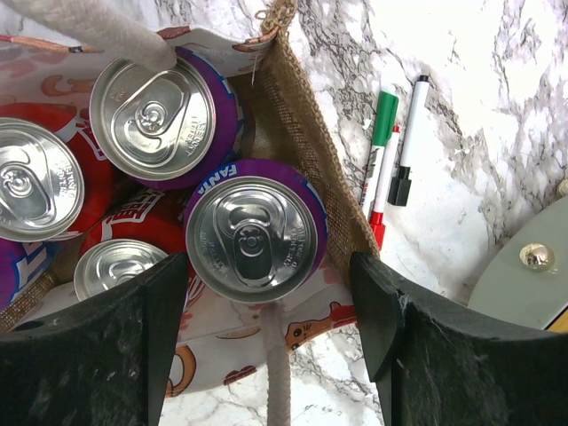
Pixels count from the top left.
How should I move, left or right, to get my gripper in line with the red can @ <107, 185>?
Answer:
left
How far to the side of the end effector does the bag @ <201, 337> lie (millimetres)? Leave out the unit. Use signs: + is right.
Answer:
-36
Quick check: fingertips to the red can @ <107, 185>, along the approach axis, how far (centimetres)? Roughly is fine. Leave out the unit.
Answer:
4
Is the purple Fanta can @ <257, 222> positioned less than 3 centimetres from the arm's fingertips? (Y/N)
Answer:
Y.
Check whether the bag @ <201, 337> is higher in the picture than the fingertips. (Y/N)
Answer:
N.
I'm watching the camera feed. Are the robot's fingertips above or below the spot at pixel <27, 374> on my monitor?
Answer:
Above.
